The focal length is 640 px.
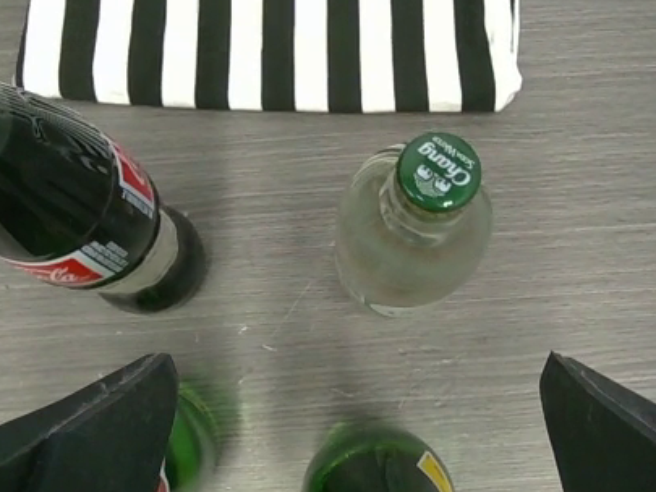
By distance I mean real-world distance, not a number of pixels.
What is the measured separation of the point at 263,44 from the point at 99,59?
3.67 inches

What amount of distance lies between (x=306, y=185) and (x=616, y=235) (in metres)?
0.183

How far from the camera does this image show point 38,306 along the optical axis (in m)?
0.360

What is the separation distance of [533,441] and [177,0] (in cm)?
32.7

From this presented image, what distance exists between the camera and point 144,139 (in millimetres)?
380

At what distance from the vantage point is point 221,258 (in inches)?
14.33

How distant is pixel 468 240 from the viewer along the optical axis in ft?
0.753

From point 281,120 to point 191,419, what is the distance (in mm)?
179

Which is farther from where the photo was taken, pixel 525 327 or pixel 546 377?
pixel 525 327

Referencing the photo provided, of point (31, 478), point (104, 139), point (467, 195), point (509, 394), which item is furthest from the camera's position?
point (509, 394)

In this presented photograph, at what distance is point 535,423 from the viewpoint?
341 millimetres

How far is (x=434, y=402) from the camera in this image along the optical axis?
34.5 centimetres

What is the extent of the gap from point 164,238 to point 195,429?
0.300 ft

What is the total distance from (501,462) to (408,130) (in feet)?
0.645

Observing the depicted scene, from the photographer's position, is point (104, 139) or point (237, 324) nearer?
point (104, 139)

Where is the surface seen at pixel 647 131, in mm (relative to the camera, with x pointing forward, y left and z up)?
(377, -192, 69)

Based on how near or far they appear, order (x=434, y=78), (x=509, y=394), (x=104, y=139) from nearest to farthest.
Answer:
1. (x=104, y=139)
2. (x=509, y=394)
3. (x=434, y=78)

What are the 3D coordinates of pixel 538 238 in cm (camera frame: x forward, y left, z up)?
(36.4, -12.2, 0.4)

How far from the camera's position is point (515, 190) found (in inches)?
14.56

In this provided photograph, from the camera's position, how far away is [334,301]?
35.8 centimetres

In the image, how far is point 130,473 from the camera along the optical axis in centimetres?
12.2

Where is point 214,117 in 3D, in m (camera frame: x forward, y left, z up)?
(0.382, 0.066, 0.074)
